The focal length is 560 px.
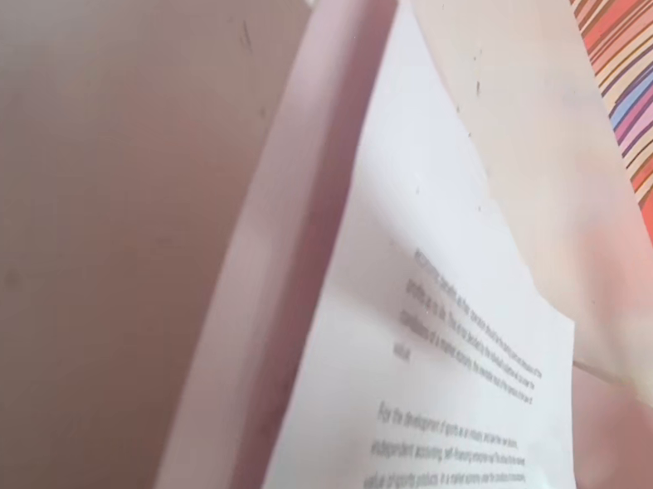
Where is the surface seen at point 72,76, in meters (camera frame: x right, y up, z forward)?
(-0.042, 0.026, 0.106)

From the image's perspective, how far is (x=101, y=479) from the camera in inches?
3.95

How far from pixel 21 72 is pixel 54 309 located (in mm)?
36

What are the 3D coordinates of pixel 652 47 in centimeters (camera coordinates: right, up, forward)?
(26.3, 14.8, 42.6)

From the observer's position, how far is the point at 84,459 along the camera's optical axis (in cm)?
9.9

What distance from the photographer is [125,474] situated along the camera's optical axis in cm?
10.3

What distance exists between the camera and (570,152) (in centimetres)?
34.4

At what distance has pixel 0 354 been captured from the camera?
0.092 metres

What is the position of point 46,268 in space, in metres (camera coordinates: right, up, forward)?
(-0.044, -0.004, 0.099)

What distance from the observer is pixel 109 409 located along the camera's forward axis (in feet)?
0.337

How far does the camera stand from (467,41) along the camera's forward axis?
0.233m

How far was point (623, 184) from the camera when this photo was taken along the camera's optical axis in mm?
465

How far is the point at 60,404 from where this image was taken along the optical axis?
0.097 meters
